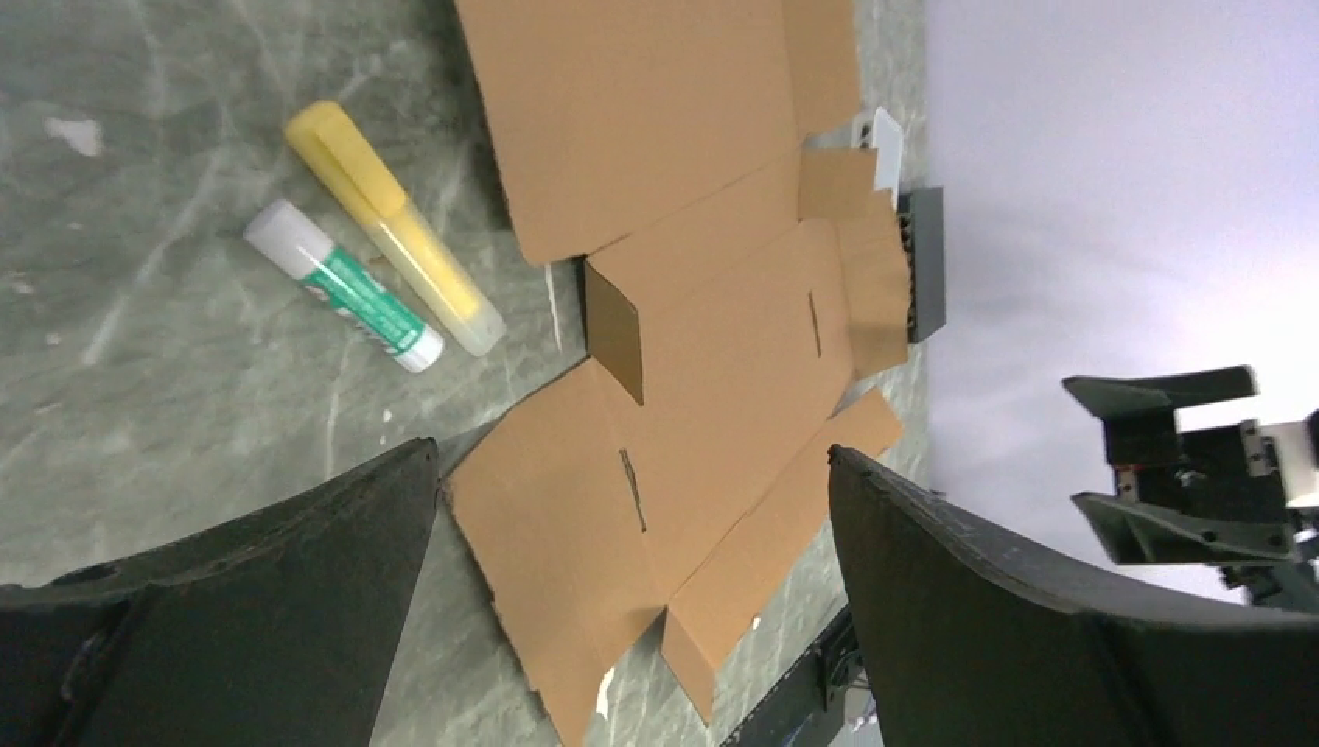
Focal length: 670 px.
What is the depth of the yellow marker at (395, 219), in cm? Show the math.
Actual span ~ 11.7 cm
Opposite edges: (302, 110), (497, 340)
Apparent span = sqrt((497 - 302)**2 + (340 - 110)**2) = 302 px
Distance from the camera = focal length * actual span / apparent span = 670 * 11.7 / 302 = 26.0 cm
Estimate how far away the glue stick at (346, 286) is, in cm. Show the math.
Actual span ~ 8.1 cm
Opposite edges: (259, 214), (434, 359)
Apparent span = sqrt((434 - 259)**2 + (359 - 214)**2) = 227 px
Distance from the camera = focal length * actual span / apparent span = 670 * 8.1 / 227 = 23.9 cm
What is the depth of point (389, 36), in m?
0.272
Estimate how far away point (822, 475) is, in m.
0.577
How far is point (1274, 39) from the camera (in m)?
0.623
